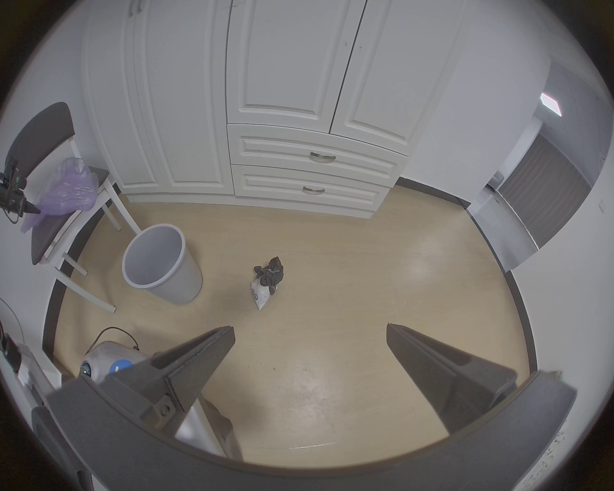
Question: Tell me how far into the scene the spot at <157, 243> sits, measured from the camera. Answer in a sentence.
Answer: I'd say 46.9 cm.

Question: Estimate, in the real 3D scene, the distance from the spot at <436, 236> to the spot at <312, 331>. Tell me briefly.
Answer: Estimated: 117.7 cm.

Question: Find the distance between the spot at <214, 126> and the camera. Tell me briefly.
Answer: Roughly 50.8 cm.

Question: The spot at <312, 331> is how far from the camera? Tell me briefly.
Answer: Somewhere near 57.8 cm.

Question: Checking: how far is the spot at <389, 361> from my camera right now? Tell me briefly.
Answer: 54.4 cm from the camera.

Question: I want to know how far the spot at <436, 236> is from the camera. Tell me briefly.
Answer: Close to 108.8 cm.

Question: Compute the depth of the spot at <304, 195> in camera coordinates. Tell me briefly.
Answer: Close to 83.1 cm.

